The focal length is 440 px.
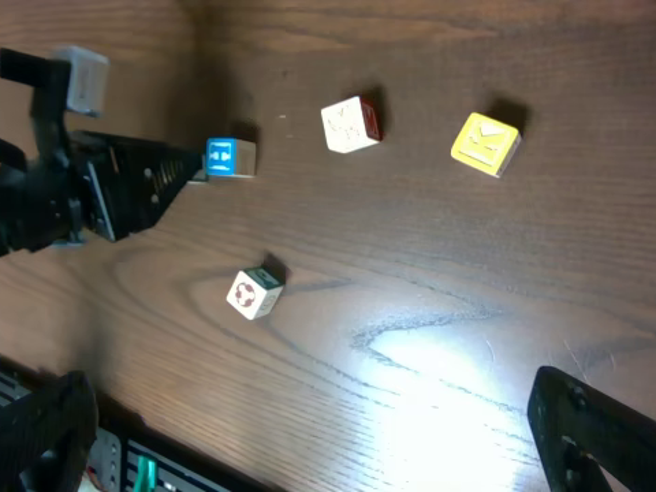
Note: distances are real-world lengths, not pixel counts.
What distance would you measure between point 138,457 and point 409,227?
0.364 m

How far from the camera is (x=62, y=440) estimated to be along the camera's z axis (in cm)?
8.4

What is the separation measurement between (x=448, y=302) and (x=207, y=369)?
24.1 centimetres

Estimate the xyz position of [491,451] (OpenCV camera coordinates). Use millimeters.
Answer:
(112, 142, 311)

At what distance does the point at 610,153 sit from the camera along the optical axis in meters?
0.270

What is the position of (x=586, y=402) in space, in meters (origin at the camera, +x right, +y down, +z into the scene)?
(0.045, 0.027, 0.079)

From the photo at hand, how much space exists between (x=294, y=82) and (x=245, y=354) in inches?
9.48

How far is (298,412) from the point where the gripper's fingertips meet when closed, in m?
0.305

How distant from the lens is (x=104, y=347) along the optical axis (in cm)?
49.1

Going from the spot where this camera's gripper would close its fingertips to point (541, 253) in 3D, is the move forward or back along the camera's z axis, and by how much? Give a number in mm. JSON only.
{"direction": "forward", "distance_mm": 194}

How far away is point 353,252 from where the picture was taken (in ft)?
1.139

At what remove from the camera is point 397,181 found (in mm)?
328

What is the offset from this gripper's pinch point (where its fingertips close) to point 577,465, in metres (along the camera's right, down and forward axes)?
(0.050, 0.005, -0.013)

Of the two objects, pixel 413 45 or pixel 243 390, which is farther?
pixel 243 390

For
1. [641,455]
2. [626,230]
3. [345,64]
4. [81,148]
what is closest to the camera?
[641,455]

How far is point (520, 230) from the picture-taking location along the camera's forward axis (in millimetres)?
294

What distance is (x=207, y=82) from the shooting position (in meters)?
0.399

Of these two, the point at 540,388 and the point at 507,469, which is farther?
the point at 507,469

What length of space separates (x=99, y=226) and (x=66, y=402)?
250 mm

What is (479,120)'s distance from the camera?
271 millimetres

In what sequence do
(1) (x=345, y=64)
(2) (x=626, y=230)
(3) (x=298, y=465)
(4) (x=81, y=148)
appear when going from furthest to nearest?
(3) (x=298, y=465) > (1) (x=345, y=64) > (4) (x=81, y=148) > (2) (x=626, y=230)

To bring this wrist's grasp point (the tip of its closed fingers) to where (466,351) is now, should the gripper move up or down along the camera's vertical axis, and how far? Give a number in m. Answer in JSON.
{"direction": "down", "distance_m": 0.039}

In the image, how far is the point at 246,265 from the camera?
39.4 centimetres

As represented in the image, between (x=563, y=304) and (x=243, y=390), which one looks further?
(x=243, y=390)

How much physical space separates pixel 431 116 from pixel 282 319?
20.1cm

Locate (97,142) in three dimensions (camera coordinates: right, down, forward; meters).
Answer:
(-0.167, -0.075, 0.311)
